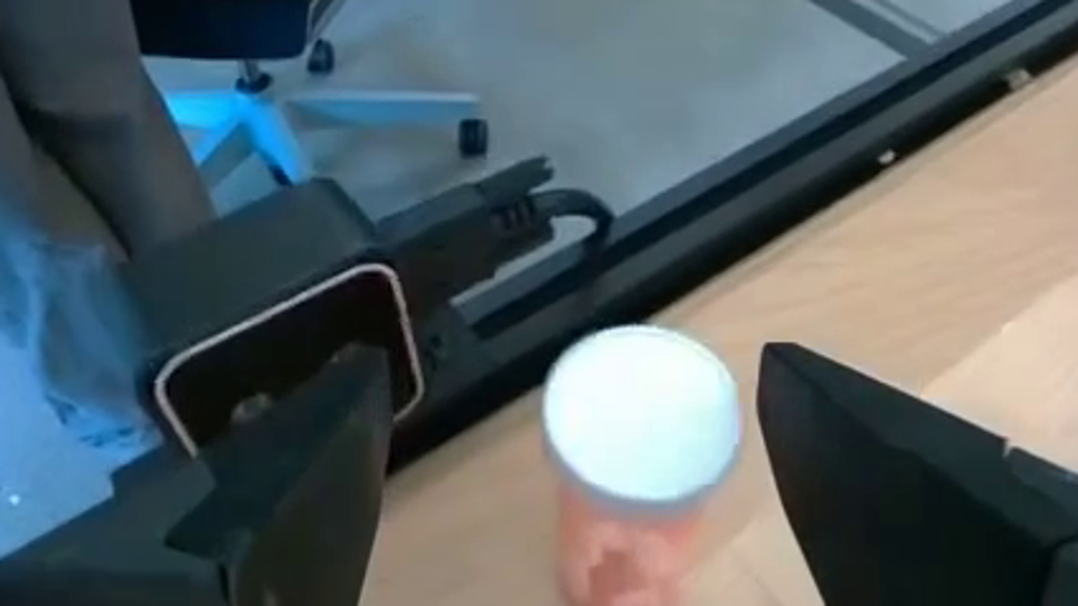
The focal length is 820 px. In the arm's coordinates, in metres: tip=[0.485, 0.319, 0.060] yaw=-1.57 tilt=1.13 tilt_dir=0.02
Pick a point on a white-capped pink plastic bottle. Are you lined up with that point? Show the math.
White-capped pink plastic bottle: pixel (635, 472)
Where the gripper would land if lowered vertically: (588, 395)
Error right in the picture ≈ 0.006 m
Error up in the picture ≈ -0.010 m
Picture right, in the arm's axes = (cos(yaw), sin(yaw)) = (cos(-1.57), sin(-1.57)) = (0.001, -1.000)
Picture up, in the arm's axes = (-sin(yaw), cos(yaw)) = (1.000, 0.001)
Move = error right × picture right + error up × picture up = 0.006 × (0.001, -1.000) + (-0.010) × (1.000, 0.001) = (-0.010, -0.006) m
New position = tip + move = (0.485, 0.319) + (-0.010, -0.006) = (0.475, 0.313) m
Length of the move = √((-0.010)² + (-0.006)²) = 0.012 m
Lined up (within 0.02 m)? 0.012 < 0.02, so yes
